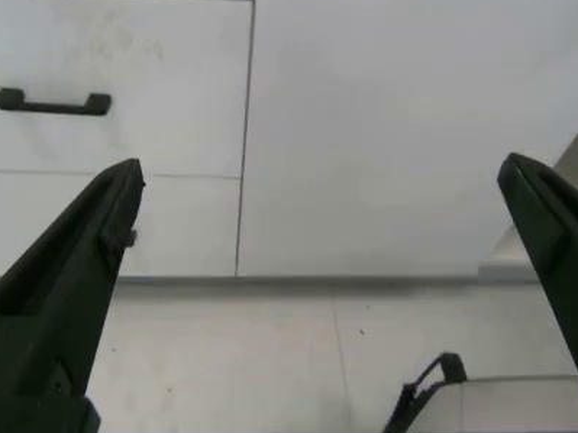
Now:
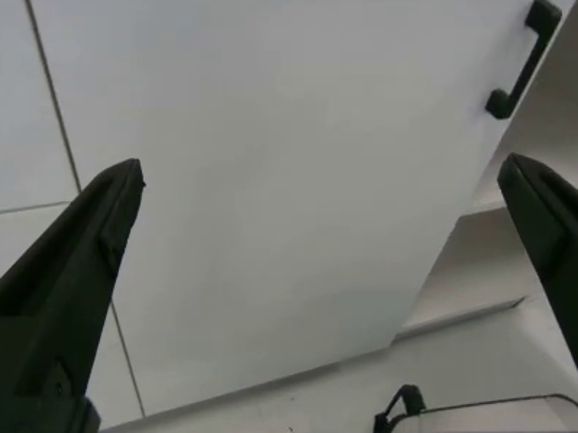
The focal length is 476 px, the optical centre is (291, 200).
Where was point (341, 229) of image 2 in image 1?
[464, 104]
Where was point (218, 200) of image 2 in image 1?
[364, 33]
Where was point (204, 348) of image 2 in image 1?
[308, 209]
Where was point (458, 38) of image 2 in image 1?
out of view
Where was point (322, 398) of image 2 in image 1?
[396, 314]
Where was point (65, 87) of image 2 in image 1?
out of view
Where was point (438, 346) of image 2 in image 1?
[521, 298]
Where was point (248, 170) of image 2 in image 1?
[399, 4]
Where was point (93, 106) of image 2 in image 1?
out of view
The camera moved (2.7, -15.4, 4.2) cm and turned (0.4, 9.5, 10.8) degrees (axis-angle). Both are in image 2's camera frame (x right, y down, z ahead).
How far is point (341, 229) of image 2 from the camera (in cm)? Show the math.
In image 1: (464, 104)
Lens distortion: small
With the camera's turn undone = (464, 104) rotated by (-0.4, -9.5, -10.8) degrees = (360, 89)
Disparity in y = 89 − 229 = -140 px
Pixels from centre = 89 − 200 = -111 px
Depth = (focal length × move down − pixels from centre × move ahead) ÷ disparity = (476 × (-15.4) − (-111) × 4.2) ÷ (-140) = (-7330.4 − (-466.2)) ÷ (-140) = -6864.2 ÷ (-140) = 49.0 cm
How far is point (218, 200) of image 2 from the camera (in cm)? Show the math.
In image 1: (364, 33)
Lens distortion: small
With the camera's turn undone = (364, 33) rotated by (-0.4, -9.5, -10.8) degrees = (253, 34)
Disparity in y = 34 − 200 = -166 px
Pixels from centre = 34 − 200 = -166 px
Depth = (focal length × move down − pixels from centre × move ahead) ÷ disparity = (476 × (-15.4) − (-166) × 4.2) ÷ (-166) = (-7330.4 − (-697.2)) ÷ (-166) = -6633.2 ÷ (-166) = 40.0 cm
